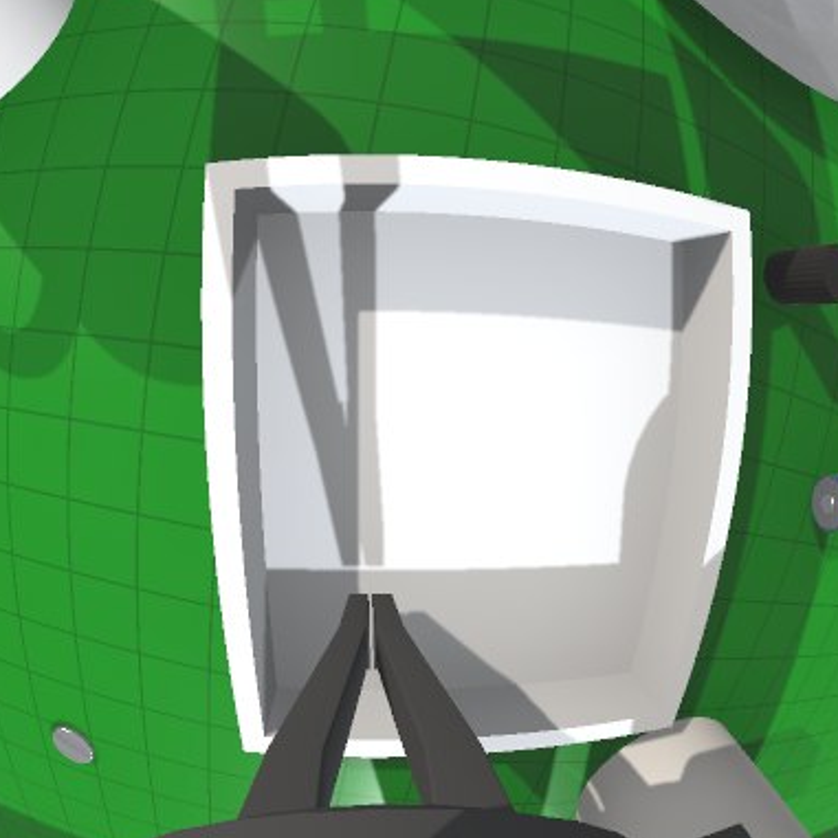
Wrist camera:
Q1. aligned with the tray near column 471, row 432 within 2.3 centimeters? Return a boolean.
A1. False

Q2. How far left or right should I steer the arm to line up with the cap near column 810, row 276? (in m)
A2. Just about 0.13 meters to the right.

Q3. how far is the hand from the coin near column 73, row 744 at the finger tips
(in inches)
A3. Distance is 6 inches.

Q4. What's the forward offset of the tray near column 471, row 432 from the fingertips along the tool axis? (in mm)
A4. 8 millimeters from the fingertips.

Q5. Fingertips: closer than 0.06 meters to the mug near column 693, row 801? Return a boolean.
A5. False

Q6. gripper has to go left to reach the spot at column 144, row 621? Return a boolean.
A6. True

